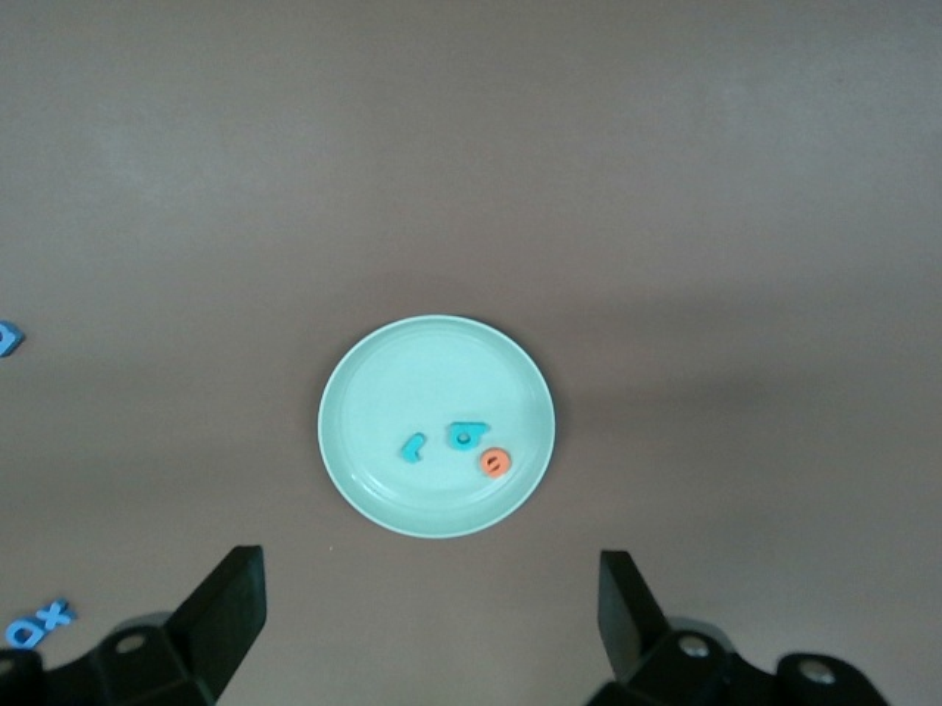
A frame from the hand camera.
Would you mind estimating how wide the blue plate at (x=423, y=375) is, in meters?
0.198 meters
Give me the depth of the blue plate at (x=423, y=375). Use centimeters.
48.9 centimeters
